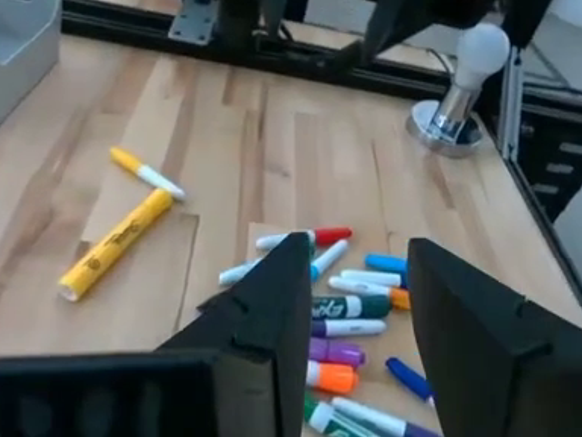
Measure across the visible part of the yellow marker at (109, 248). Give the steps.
Real size ≈ 11.6 cm
Opposite edges: (62, 296), (166, 192)
Size in the image = √((166 − 62)² + (296 − 192)²) = 147 px
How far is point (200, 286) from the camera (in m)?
0.380
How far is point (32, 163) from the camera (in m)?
0.432
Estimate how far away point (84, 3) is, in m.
0.640
